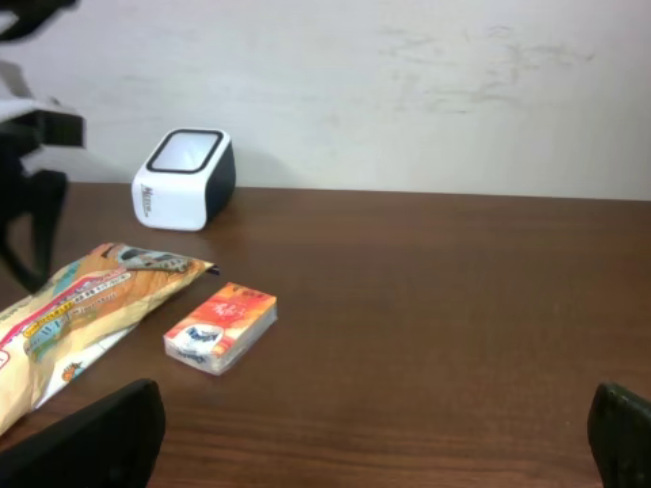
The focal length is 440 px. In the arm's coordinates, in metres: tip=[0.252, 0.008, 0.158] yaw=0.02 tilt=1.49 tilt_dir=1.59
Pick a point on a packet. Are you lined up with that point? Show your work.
Packet: at (109, 289)
Where the gripper would land, going straight down: below the picture
Offset right in the picture ≈ -0.209 m
Offset up in the picture ≈ 0.214 m
Picture right, in the arm's axes = (cos(yaw), sin(yaw)) = (cos(0.02), sin(0.02)) = (1.000, 0.020)
Picture up, in the arm's axes = (-sin(yaw), cos(yaw)) = (-0.020, 1.000)
Move = offset right * picture right + offset up * picture up = -0.209 * (1.000, 0.020) + 0.214 * (-0.020, 1.000) = (-0.213, 0.210) m
Target = tip + move = (0.252, 0.008) + (-0.213, 0.210) = (0.039, 0.218) m
Distance to move = sqrt((-0.213)^2 + 0.210^2) = 0.299 m
Lined up (within 0.02 m)? 0.299 >= 0.02, so no
